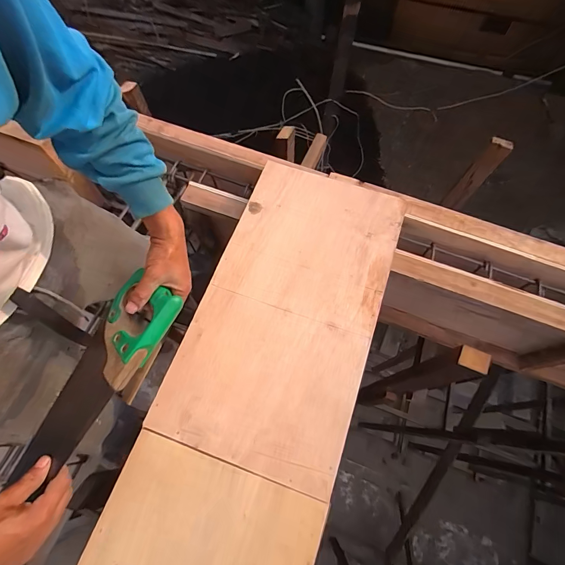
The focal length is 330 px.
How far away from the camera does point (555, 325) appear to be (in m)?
0.847

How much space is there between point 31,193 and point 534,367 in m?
1.447

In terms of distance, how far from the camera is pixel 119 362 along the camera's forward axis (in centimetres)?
45.5

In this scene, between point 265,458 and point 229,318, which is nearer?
point 265,458

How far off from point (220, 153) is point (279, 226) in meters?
0.348

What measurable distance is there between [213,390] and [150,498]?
0.242 metres

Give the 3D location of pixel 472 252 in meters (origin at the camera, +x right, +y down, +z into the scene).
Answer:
(0.552, -0.087, 0.968)

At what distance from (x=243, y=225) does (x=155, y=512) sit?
66.3 cm

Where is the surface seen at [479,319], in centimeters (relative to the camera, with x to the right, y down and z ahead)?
(63.5, 11.8, 107.2)

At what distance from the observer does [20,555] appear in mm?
352

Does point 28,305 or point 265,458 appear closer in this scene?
point 28,305

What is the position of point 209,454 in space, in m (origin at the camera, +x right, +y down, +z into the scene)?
(-0.149, 0.348, 0.675)

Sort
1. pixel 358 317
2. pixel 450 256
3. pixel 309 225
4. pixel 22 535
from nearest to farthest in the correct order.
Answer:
1. pixel 22 535
2. pixel 358 317
3. pixel 309 225
4. pixel 450 256

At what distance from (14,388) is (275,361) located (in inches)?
18.16

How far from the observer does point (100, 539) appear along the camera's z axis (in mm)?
622

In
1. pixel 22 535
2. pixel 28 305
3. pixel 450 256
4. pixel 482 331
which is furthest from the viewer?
pixel 482 331

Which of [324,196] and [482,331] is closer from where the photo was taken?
[324,196]

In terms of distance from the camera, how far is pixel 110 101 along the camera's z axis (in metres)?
0.374

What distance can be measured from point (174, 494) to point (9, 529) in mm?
379

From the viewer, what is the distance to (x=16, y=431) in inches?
21.47

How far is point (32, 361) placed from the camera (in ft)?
1.807

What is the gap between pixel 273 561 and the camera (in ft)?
2.028

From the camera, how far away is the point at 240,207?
94.4 cm
